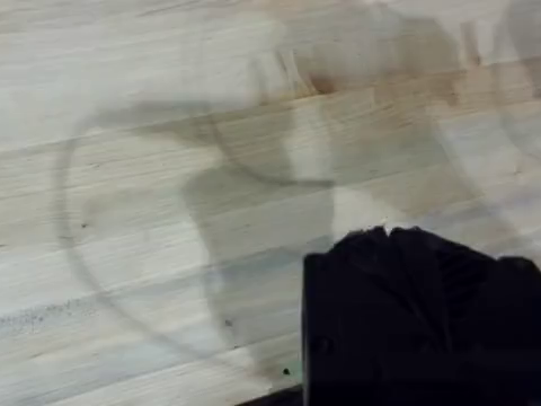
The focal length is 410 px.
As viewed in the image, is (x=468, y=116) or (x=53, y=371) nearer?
(x=53, y=371)

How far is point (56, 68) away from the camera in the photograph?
35.8cm

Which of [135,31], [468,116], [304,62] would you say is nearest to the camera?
[135,31]

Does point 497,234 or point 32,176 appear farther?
point 497,234

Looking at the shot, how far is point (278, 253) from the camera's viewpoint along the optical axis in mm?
410

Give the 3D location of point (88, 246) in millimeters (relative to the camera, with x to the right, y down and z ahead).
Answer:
(-164, 39, 381)

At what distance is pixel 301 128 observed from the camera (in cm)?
39.8

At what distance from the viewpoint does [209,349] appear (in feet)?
1.351

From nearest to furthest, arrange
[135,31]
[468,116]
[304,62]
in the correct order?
[135,31] < [304,62] < [468,116]

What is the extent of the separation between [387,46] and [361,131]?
86 millimetres

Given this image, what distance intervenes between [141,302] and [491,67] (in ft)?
1.406

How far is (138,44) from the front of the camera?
0.365m

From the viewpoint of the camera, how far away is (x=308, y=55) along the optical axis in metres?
0.390

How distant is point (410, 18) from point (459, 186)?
180 millimetres

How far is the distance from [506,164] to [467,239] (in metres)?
0.094

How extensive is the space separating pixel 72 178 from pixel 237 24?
0.201 m

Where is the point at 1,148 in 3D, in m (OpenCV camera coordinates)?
(-0.225, -0.046, 0.359)

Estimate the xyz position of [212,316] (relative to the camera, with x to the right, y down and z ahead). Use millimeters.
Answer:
(-57, 112, 408)

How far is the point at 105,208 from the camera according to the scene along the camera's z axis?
1.242 feet

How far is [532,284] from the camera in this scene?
146 mm

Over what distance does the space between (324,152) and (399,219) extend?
4.31 inches

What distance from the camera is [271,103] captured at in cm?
39.0

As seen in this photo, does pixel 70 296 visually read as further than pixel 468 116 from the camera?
No
